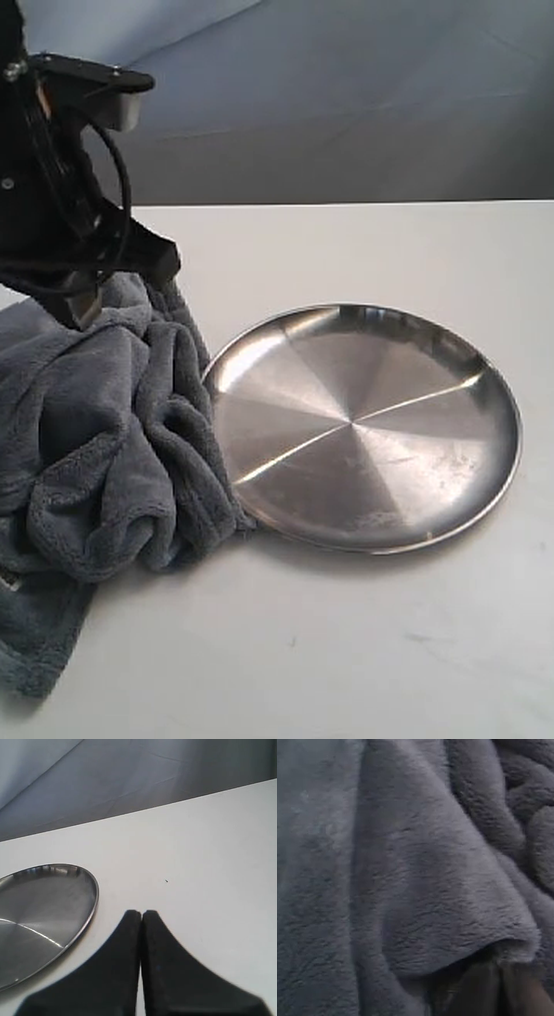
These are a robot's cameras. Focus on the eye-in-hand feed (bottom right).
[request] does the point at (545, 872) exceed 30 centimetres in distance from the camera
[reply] nope
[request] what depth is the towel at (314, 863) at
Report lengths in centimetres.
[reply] approximately 19.9 centimetres
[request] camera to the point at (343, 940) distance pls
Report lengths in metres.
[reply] approximately 0.195 metres
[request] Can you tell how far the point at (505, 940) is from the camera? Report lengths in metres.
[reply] approximately 0.213 metres
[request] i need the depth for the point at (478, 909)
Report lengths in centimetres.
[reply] approximately 20.4 centimetres
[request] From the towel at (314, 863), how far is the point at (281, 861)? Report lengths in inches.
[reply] approximately 0.5 inches
